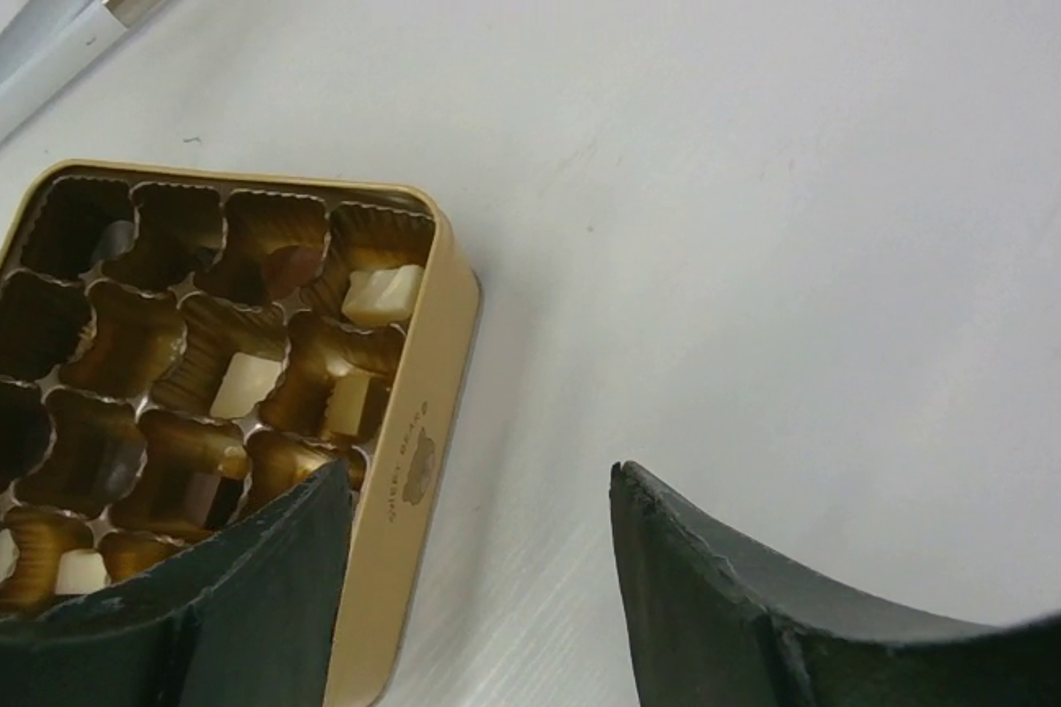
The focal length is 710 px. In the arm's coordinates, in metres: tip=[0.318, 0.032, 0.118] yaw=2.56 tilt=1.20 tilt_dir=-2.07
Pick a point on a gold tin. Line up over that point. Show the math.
Gold tin: at (77, 454)
Going straight down, the gripper lands at: (547, 533)
Gap right in the image: about -0.169 m
Gap up in the image: about 0.028 m
Image right, in the arm's axes = (cos(yaw), sin(yaw)) = (cos(2.56), sin(2.56)) = (-0.836, 0.549)
Image up, in the arm's axes = (-sin(yaw), cos(yaw)) = (-0.549, -0.836)
Move = gap right * image right + gap up * image up = -0.169 * (-0.836, 0.549) + 0.028 * (-0.549, -0.836) = (0.126, -0.116) m
New position = tip + move = (0.318, 0.032) + (0.126, -0.116) = (0.444, -0.084) m
Length of the move = sqrt(0.126^2 + (-0.116)^2) = 0.171 m
Lined up before the move (within 0.02 m)? 0.171 >= 0.02, so no
